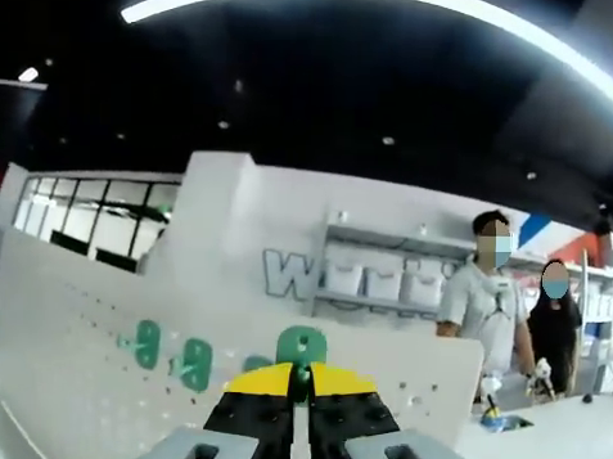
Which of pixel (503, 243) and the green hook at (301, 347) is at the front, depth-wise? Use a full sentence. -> In the depth comparison of pixel (503, 243) and the green hook at (301, 347), the closer one is the green hook at (301, 347).
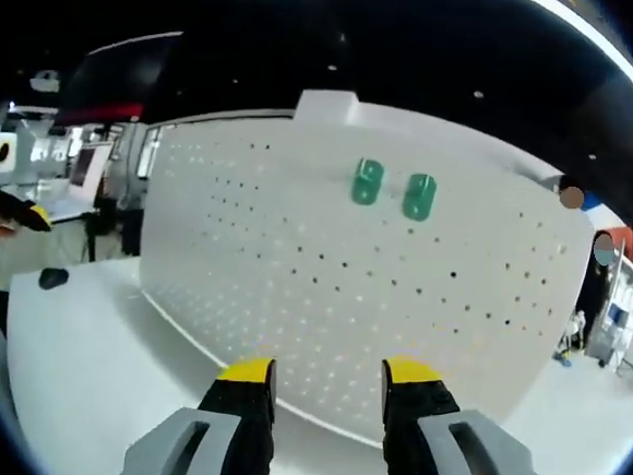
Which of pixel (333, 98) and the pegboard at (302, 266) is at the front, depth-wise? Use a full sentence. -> In the depth comparison of pixel (333, 98) and the pegboard at (302, 266), the closer one is the pegboard at (302, 266).
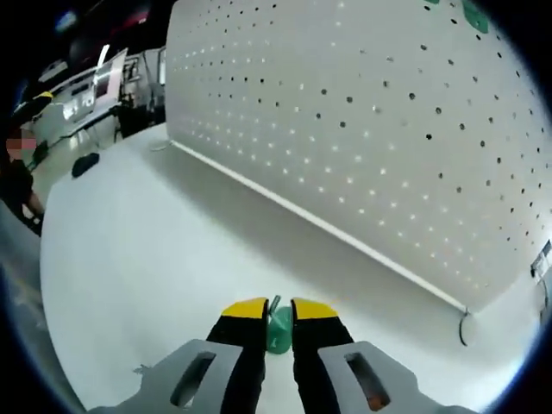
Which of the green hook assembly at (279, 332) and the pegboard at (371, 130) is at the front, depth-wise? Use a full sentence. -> In the depth comparison of the green hook assembly at (279, 332) and the pegboard at (371, 130), the closer one is the green hook assembly.
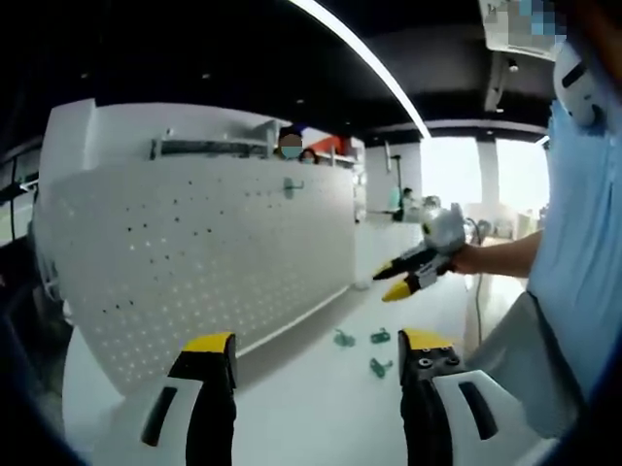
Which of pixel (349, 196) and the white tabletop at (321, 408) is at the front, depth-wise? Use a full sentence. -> In the depth comparison of pixel (349, 196) and the white tabletop at (321, 408), the closer one is the white tabletop at (321, 408).
